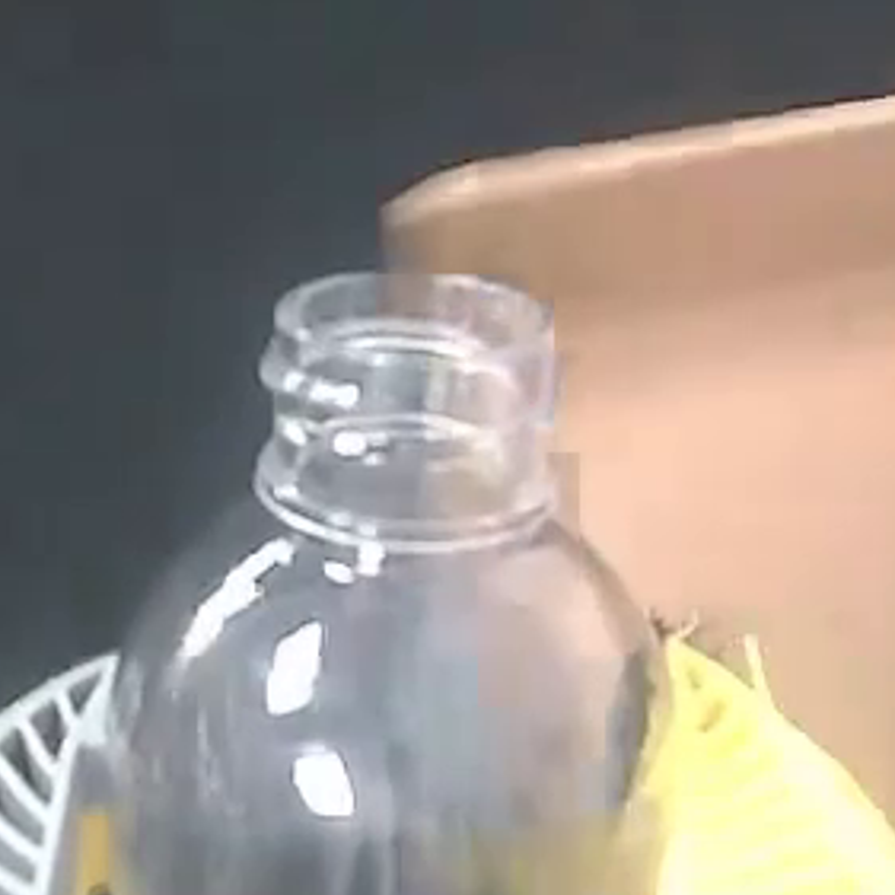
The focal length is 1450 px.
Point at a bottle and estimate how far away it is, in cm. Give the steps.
Position in the image: (386, 708)
Edge pixels: (113, 770), (638, 770)
Apparent size = 638 - 113 = 525 px
True size ~ 3.8 cm
Distance from the camera = focal length * true size / apparent size = 1450 * 3.8 / 525 = 10.5 cm
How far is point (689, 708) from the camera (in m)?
0.12
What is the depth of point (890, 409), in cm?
31.8
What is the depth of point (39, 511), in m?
0.32
